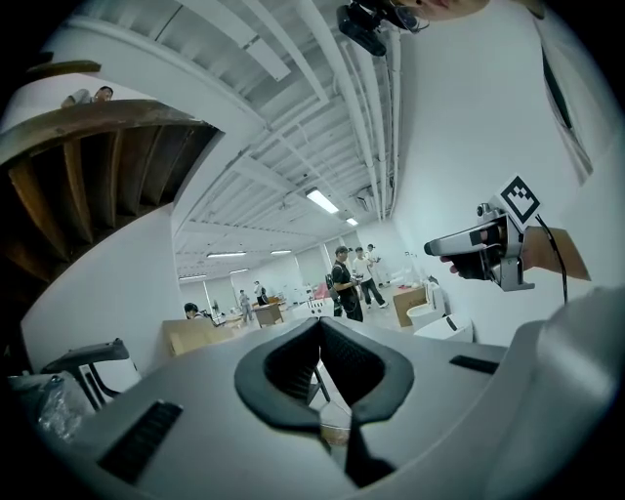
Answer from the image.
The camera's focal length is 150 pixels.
How much greater is the camera distance to the surface at x=219, y=253 than to the surface at x=344, y=139? In m, please.

1.86 m.

How much greater is the camera distance to the surface at x=426, y=268 than to the surface at x=406, y=184? In m, please.

0.58 m.

How much greater is the camera distance to the surface at x=433, y=230 than to the surface at x=361, y=122? In m, please.

0.71 m.

distance from the surface at x=433, y=230 to the surface at x=219, y=253? In m, please.

4.37 m.

